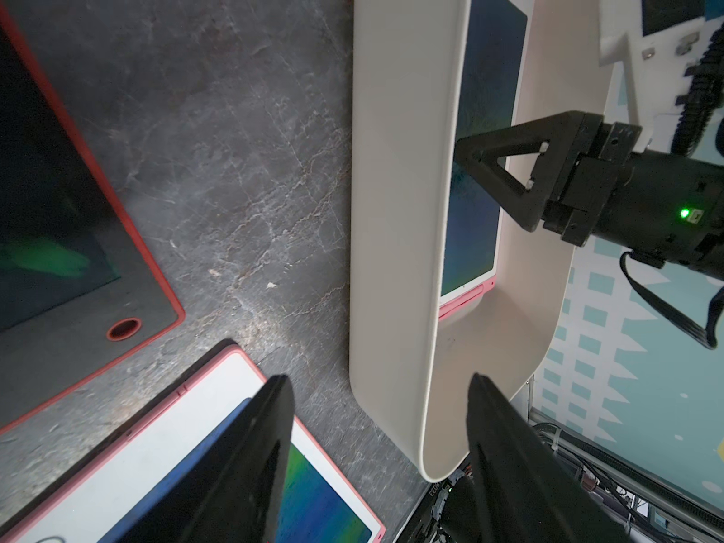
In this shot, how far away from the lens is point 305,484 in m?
0.21

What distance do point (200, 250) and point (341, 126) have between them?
0.10 meters

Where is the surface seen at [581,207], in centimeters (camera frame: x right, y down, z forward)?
(13.8, -3.8, 18.5)

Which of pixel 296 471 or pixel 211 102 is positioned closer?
pixel 211 102

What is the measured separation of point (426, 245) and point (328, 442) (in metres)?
0.15

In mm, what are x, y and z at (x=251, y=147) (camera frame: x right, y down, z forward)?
(-51, -54, 142)

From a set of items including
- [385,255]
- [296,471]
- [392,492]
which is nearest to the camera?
[385,255]

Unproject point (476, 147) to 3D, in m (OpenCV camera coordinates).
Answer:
(0.085, -0.086, 0.221)

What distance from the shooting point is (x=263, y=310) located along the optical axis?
16.2cm

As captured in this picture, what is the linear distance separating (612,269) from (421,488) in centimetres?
39.0

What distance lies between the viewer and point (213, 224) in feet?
0.45

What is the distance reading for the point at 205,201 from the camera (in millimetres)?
133

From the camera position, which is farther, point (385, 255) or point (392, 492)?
point (392, 492)

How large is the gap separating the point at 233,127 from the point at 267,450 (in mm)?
121

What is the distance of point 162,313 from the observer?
12.9 centimetres

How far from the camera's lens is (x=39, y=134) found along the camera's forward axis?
0.10 meters

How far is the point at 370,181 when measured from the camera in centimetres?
16.4

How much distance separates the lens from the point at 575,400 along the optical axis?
0.57 metres

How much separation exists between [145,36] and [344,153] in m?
0.10

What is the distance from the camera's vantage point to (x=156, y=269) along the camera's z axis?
4.87 inches

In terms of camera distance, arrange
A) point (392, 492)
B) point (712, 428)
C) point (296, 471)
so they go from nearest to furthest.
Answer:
point (296, 471), point (392, 492), point (712, 428)

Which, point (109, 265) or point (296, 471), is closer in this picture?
point (109, 265)

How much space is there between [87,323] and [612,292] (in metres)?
0.58
